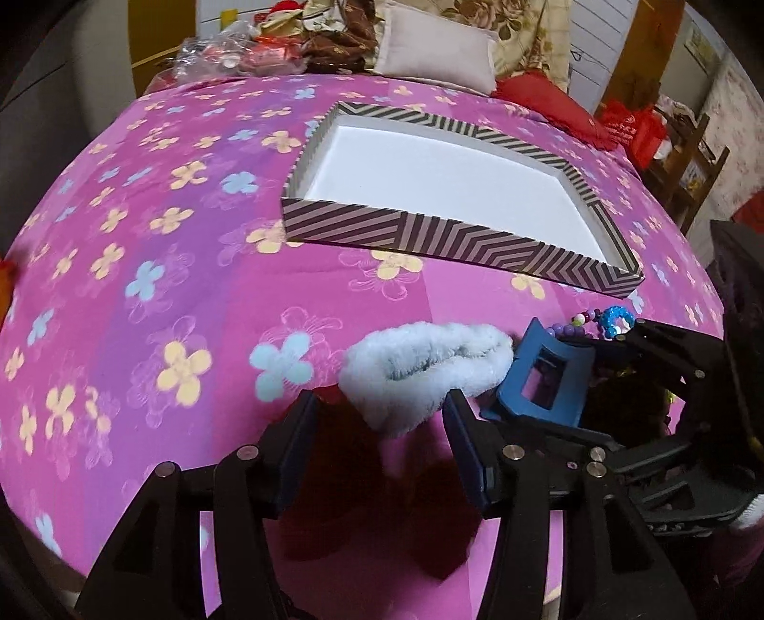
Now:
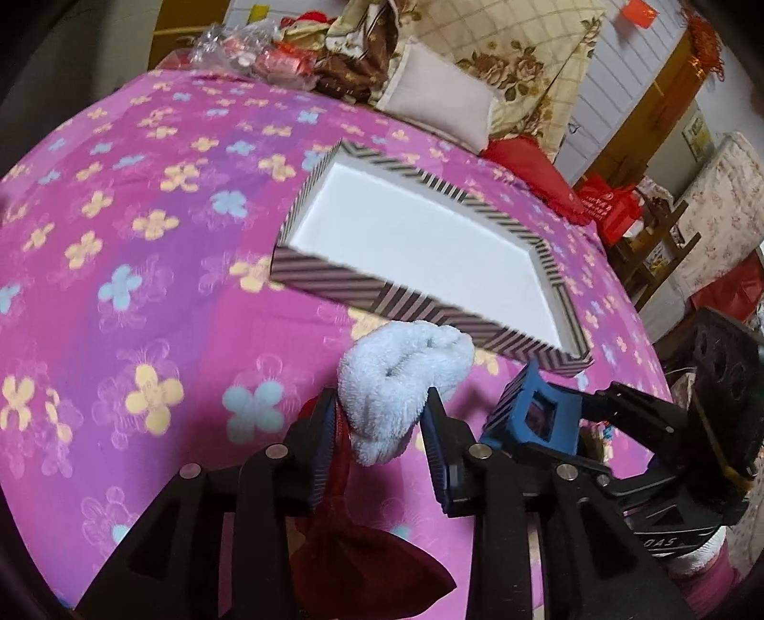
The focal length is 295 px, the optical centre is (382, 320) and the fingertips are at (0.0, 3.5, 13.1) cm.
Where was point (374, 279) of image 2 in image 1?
[388, 211]
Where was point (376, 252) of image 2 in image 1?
[394, 194]
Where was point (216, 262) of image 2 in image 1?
[232, 235]
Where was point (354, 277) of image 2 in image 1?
[367, 214]
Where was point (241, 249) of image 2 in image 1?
[256, 218]
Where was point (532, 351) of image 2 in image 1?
[576, 269]
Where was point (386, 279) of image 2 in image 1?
[400, 210]
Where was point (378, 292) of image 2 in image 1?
[396, 225]
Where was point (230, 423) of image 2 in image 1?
[259, 381]
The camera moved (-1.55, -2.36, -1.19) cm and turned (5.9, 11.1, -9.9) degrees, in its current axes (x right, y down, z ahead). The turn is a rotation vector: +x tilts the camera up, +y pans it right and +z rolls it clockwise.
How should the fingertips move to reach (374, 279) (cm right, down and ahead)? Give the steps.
Same point in image 1: (388, 211)
Lens distortion: too large to triangulate
Depth by eye ≈ 18.9 cm
Right of the camera = (x − centre x) × depth ÷ focal length = (374 − 382) × 18.9 ÷ 295 = -0.5 cm
Down from the camera = (y − centre y) × depth ÷ focal length = (279 − 320) × 18.9 ÷ 295 = -2.6 cm
Offset = (right, down, depth) − fingertips = (-0.5, -2.6, 18.9) − (0.0, 3.5, 13.1) = (-0.5, -6.1, 5.8) cm
Between the fingers? no
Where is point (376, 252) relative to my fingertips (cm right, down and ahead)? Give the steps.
Same point in image 1: (394, 194)
Lens distortion: too large to triangulate
Depth by eye ≈ 26.4 cm
Right of the camera = (x − centre x) × depth ÷ focal length = (376 − 382) × 26.4 ÷ 295 = -0.5 cm
Down from the camera = (y − centre y) × depth ÷ focal length = (252 − 320) × 26.4 ÷ 295 = -6.1 cm
Offset = (right, down, depth) − fingertips = (-0.5, -6.1, 26.4) − (0.0, 3.5, 13.1) = (-0.5, -9.6, 13.3) cm
Between the fingers? no
